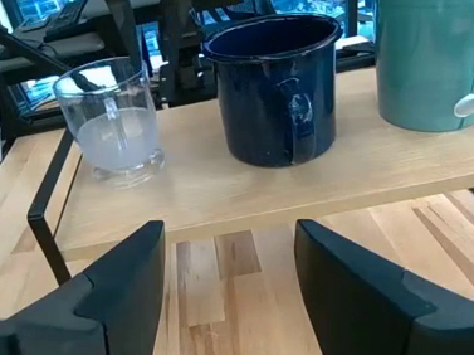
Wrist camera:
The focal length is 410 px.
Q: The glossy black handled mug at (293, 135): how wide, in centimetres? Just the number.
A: 8.1
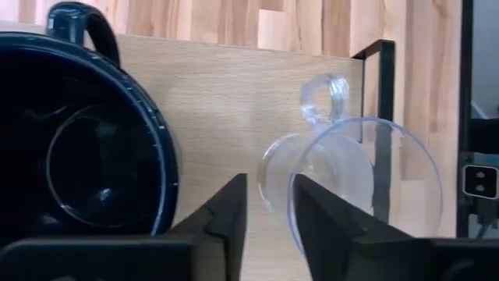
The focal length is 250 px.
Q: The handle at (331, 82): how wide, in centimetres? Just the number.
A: 3.6
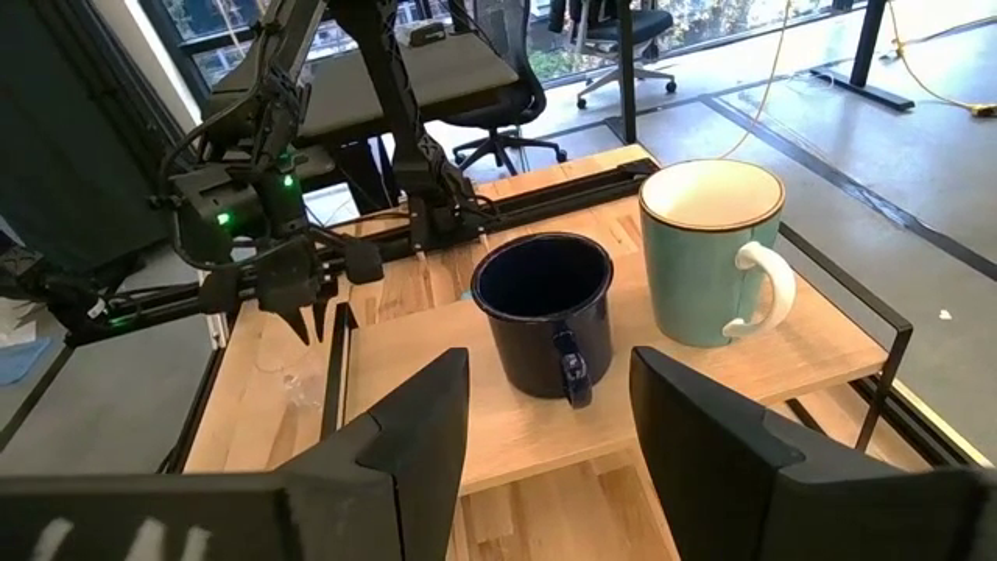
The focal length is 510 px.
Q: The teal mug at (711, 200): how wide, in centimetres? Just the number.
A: 8.3
